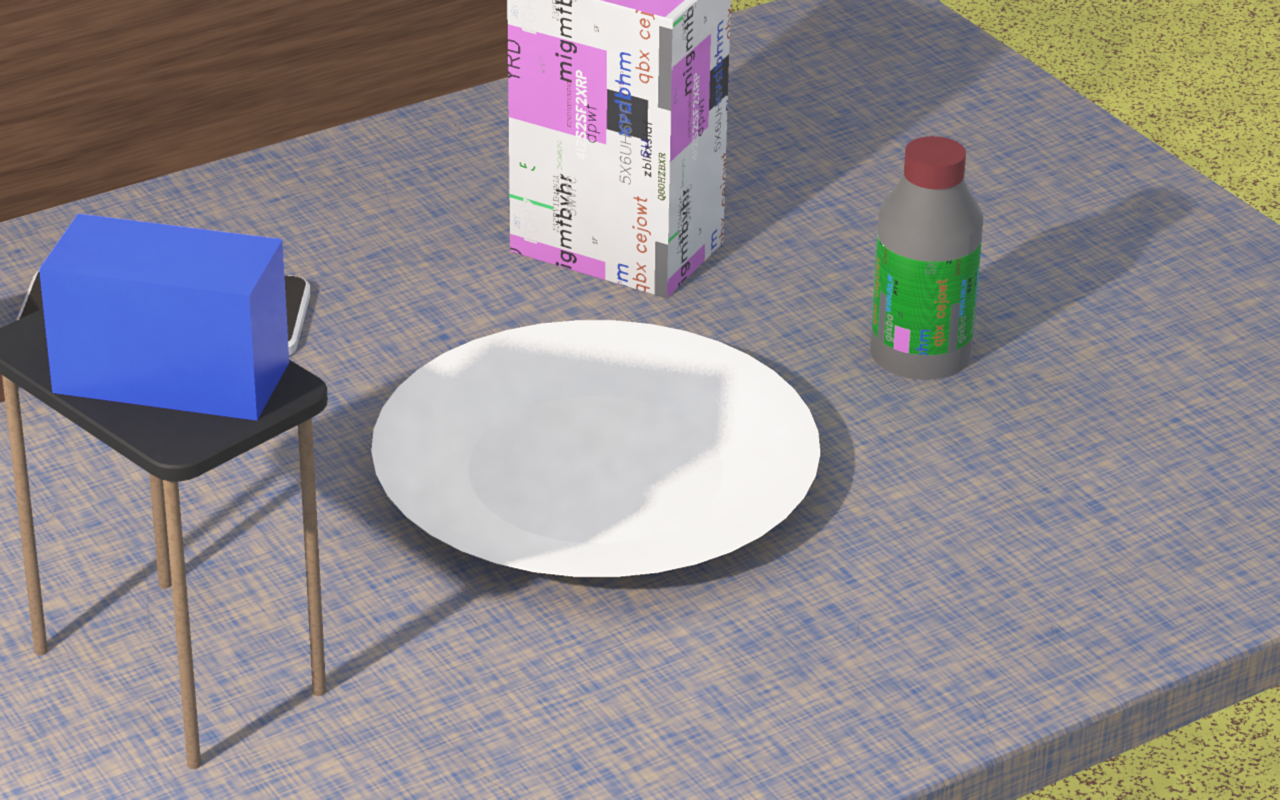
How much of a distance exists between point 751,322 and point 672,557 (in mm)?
230

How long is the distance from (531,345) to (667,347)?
69mm

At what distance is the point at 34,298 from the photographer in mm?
1691

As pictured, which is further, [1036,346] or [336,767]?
[1036,346]

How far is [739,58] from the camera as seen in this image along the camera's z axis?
6.350ft

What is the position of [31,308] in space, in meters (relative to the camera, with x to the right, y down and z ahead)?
(-0.314, -0.047, 1.683)

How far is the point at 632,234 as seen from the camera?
170.3 cm

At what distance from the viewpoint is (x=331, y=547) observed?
153.0cm

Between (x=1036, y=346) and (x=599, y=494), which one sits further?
(x=1036, y=346)

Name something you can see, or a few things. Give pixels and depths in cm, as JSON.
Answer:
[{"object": "block", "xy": [166, 316], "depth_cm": 130.8}]

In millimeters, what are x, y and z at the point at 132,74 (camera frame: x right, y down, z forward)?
(-331, -212, 2128)

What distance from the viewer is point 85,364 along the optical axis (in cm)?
133.0

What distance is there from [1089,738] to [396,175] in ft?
1.884

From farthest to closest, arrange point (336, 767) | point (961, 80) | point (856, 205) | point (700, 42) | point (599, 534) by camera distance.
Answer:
point (961, 80)
point (856, 205)
point (700, 42)
point (599, 534)
point (336, 767)

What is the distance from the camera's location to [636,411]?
63.76 inches

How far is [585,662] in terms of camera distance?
1461 mm

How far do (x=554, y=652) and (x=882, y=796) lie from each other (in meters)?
0.171

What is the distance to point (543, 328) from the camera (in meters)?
1.654
